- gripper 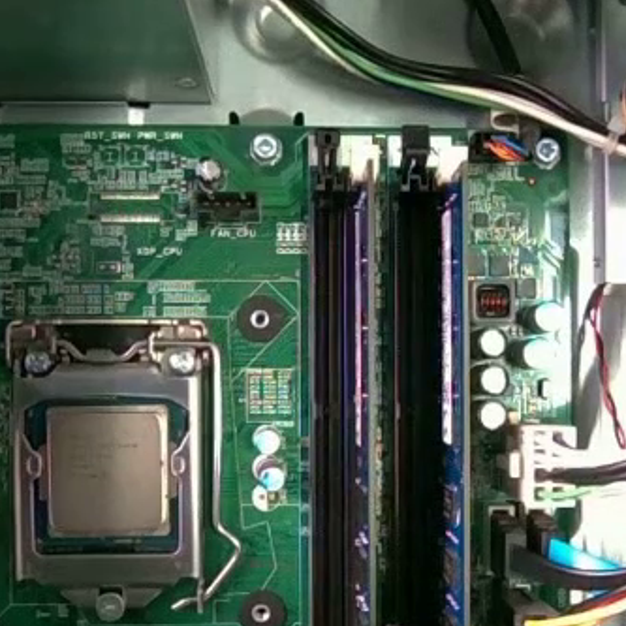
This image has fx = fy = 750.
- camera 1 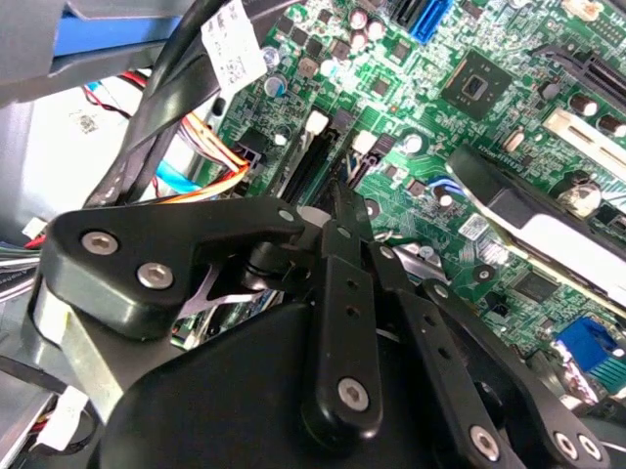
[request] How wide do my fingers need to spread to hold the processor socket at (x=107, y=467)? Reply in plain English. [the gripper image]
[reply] Something like 29 mm.
